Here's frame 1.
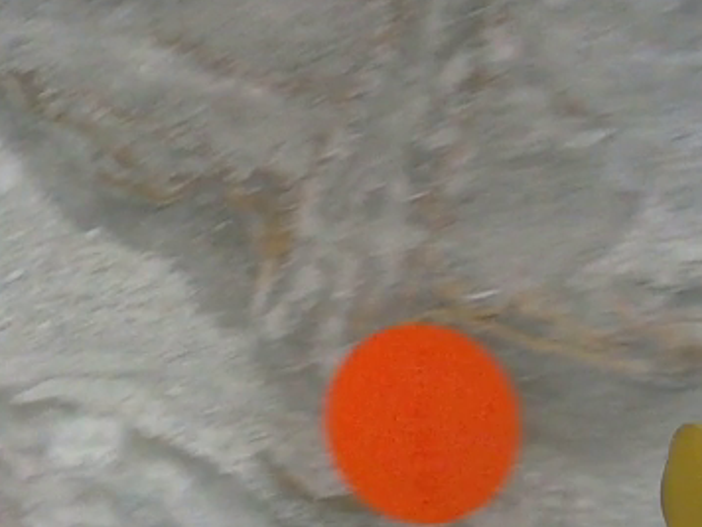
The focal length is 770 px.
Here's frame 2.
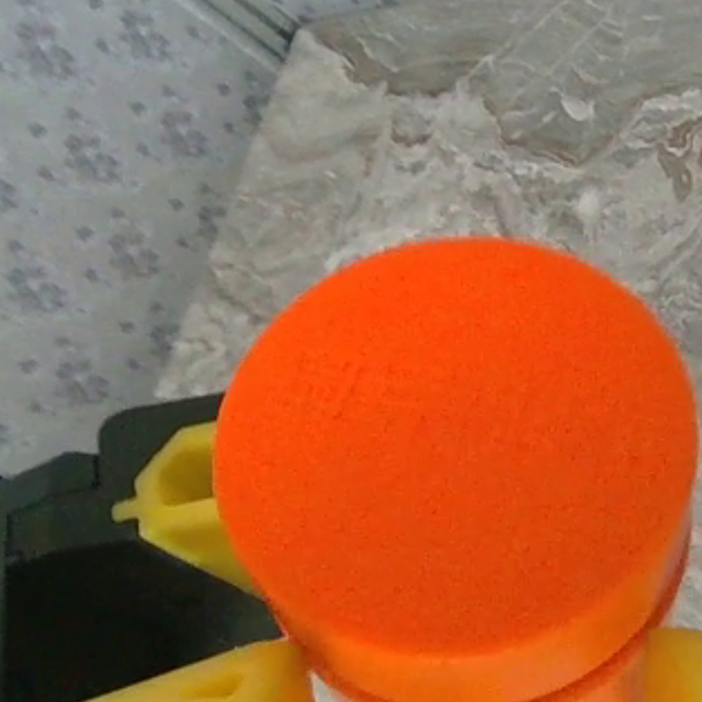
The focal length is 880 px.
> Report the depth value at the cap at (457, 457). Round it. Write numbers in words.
nine centimetres
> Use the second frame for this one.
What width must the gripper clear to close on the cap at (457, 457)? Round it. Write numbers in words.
five centimetres
